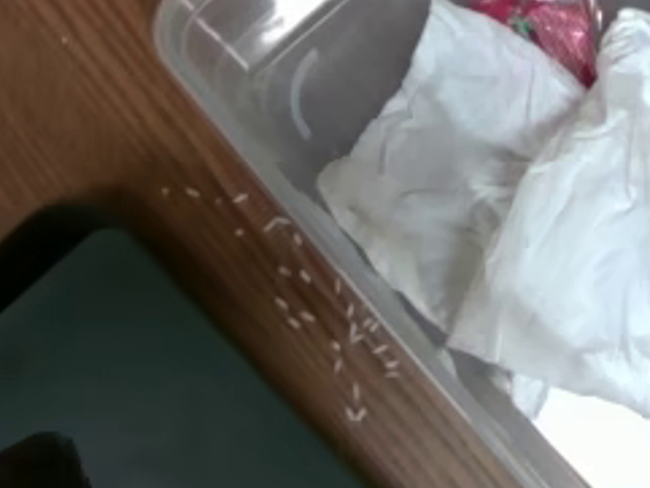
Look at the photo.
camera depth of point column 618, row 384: 33.4 centimeters
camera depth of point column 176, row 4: 30.4 centimeters
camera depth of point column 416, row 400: 39.6 centimeters
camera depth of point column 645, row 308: 33.2 centimeters
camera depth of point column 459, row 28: 37.1 centimeters
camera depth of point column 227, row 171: 40.9 centimeters
